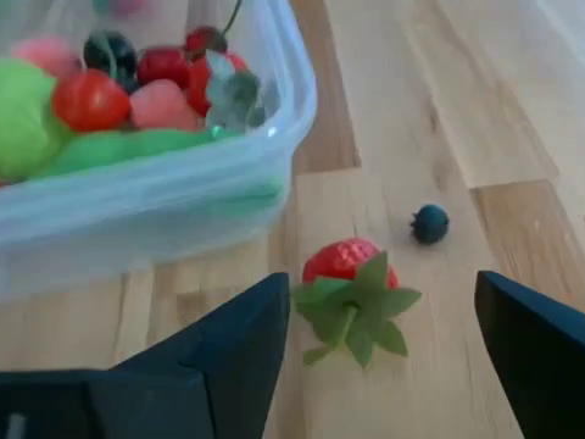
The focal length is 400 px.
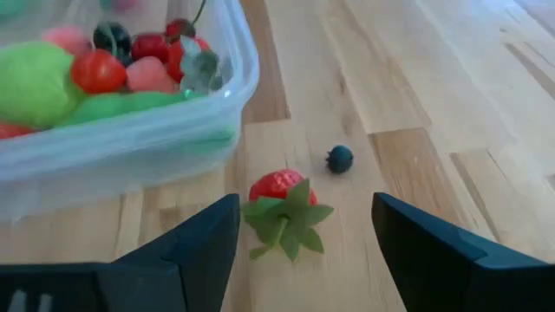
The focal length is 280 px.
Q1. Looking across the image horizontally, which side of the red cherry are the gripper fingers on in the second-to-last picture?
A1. Right

